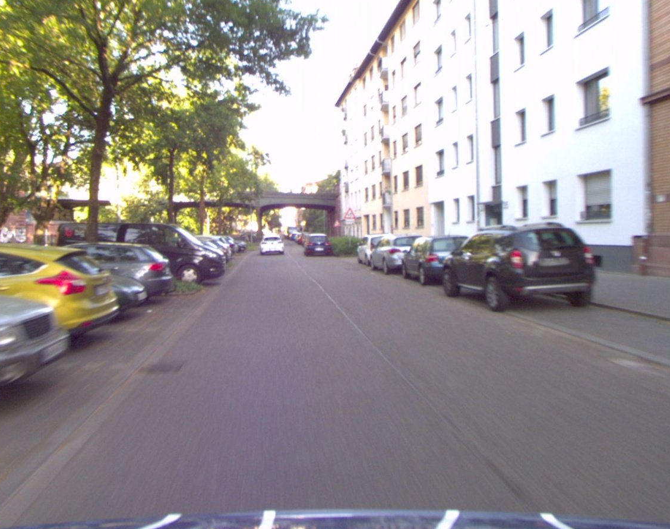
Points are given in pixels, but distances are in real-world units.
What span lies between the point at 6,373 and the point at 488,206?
2382cm

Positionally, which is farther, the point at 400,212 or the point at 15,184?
the point at 400,212

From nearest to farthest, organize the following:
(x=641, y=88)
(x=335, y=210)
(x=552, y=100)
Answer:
(x=641, y=88) → (x=552, y=100) → (x=335, y=210)

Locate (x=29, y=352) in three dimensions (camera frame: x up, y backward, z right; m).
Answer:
(-0.79, -4.57, -2.75)

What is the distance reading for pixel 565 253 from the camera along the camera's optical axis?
34.1ft

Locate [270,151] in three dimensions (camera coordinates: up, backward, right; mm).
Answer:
(10162, -47655, -6043)

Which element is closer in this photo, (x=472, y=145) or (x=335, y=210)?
(x=472, y=145)

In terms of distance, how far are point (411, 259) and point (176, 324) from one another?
371 inches

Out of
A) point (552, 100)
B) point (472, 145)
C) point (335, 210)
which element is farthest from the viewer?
point (335, 210)

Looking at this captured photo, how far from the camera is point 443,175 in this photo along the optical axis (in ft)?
102

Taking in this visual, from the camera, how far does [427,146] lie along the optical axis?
34.7m

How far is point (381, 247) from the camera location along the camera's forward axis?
870 inches

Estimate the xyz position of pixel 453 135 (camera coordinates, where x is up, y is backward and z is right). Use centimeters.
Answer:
(693, -2954, 608)

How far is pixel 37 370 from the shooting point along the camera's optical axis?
4.46 meters

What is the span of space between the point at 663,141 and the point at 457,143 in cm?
1537

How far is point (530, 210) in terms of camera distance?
2147cm

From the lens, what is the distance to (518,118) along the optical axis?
2237 centimetres

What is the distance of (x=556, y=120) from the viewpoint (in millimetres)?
19279

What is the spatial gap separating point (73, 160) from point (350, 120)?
124 feet

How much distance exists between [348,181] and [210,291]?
1975 inches

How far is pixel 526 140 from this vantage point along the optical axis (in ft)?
73.4

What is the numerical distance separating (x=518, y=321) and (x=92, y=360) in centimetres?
741

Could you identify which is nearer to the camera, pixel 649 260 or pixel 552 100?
pixel 649 260
